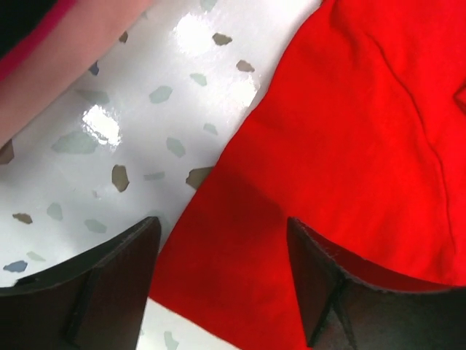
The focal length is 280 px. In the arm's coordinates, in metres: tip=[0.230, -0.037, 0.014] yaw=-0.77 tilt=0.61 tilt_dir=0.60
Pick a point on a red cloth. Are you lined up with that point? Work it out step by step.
Red cloth: at (352, 146)
Where the gripper would land if lowered vertically: (220, 218)
Gap right in the picture ~ 0.073 m
Gap up in the picture ~ 0.038 m
Picture right, in the arm's axes = (cos(yaw), sin(yaw)) = (cos(-0.77), sin(-0.77)) = (0.718, -0.696)
Picture up, in the arm's axes = (-sin(yaw), cos(yaw)) = (0.696, 0.718)
Move = gap right * picture right + gap up * picture up = 0.073 * (0.718, -0.696) + 0.038 * (0.696, 0.718) = (0.079, -0.024) m
Target = tip + move = (0.230, -0.037) + (0.079, -0.024) = (0.309, -0.061) m
Distance to move = sqrt(0.079**2 + (-0.024)**2) = 0.083 m
Lined up (within 0.02 m)? 0.083 >= 0.02, so no
